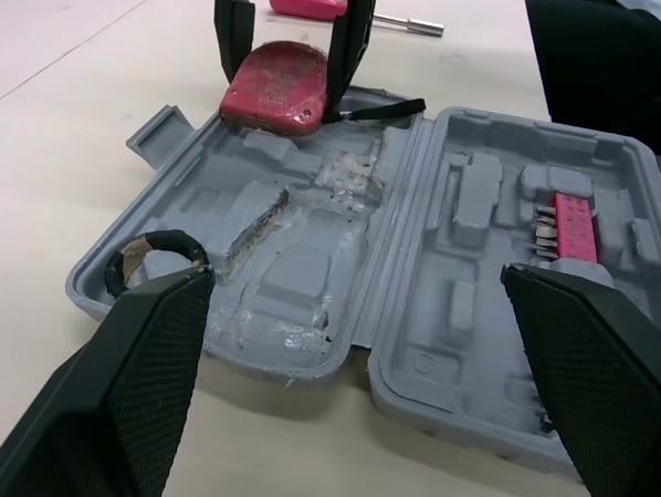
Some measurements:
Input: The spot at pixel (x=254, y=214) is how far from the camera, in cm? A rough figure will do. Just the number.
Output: 21
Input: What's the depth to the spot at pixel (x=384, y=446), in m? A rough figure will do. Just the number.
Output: 0.15
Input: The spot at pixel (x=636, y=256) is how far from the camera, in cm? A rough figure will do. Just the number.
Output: 19
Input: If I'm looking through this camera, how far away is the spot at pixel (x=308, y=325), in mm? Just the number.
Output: 174
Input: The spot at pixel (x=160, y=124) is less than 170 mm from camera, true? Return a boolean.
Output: False
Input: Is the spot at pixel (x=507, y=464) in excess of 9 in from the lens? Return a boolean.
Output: False
